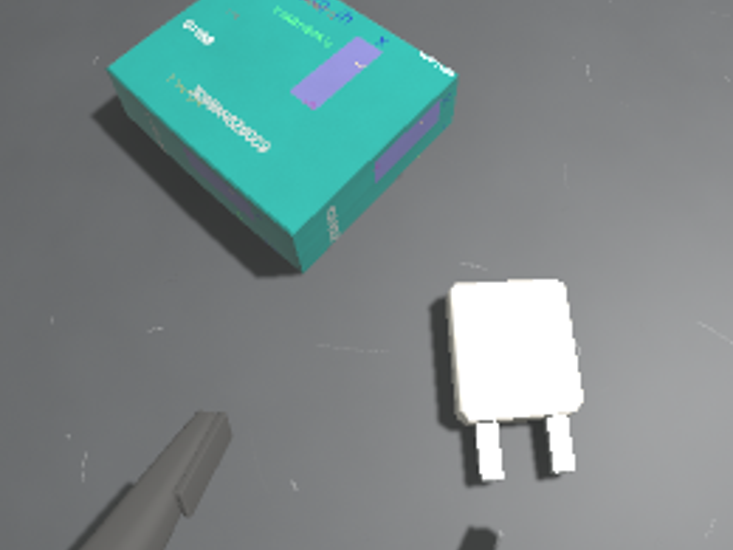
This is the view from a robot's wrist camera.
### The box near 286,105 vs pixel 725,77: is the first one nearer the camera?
yes

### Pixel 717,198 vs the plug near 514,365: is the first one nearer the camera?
no

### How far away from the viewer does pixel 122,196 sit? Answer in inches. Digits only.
9.4

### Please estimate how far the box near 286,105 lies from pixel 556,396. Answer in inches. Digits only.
5.1

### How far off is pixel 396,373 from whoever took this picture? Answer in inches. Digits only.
8.2

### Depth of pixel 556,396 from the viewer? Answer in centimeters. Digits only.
19.0

